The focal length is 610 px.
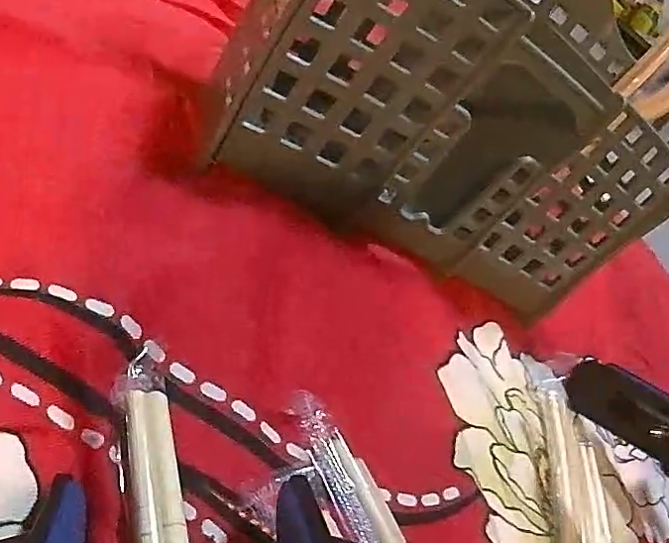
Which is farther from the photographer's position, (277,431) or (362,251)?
(362,251)

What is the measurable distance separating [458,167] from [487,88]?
0.115 ft

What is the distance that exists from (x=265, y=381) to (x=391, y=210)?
0.099 m

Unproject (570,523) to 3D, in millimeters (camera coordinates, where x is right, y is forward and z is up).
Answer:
(91, 199, -86)

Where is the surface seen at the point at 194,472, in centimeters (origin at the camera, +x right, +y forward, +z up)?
(-2.9, 12.5, -4.3)

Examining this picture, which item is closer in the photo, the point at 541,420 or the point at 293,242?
the point at 293,242

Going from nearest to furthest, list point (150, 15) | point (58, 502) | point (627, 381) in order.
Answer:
point (58, 502) < point (627, 381) < point (150, 15)

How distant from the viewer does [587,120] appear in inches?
7.96

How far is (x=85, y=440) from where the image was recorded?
11.4 centimetres

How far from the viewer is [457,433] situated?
0.187 meters

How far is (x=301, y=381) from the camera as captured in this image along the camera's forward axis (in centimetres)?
16.0

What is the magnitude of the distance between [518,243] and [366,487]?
0.444 ft

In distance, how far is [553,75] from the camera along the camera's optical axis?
0.190 meters

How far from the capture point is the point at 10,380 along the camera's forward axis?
110 mm

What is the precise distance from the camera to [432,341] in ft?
0.687

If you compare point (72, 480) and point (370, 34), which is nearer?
point (72, 480)

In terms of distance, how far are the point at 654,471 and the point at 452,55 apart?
0.234 metres

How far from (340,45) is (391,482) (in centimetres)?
12.6

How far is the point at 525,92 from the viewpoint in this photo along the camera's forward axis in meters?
0.197

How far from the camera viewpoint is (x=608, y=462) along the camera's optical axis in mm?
253

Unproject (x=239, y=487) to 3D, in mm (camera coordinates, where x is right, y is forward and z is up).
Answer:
(-20, 129, -48)

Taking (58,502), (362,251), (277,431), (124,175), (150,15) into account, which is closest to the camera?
(58,502)
